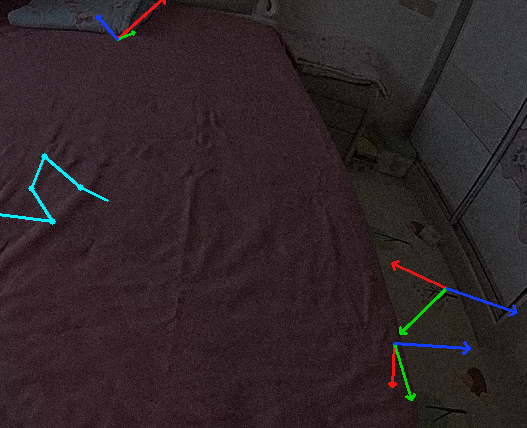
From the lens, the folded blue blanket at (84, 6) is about 1352 mm away.
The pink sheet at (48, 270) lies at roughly 539 mm from the camera.
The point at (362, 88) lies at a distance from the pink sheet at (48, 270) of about 1616 mm.
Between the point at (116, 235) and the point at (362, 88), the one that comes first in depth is the point at (116, 235).
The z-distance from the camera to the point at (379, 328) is 664 mm.
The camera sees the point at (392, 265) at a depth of 1676 mm.
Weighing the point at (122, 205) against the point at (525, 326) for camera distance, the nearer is the point at (122, 205).
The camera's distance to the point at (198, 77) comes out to 1159 mm.
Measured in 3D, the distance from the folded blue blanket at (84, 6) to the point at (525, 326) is 2031 mm.
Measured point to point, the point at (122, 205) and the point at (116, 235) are 70 mm apart.
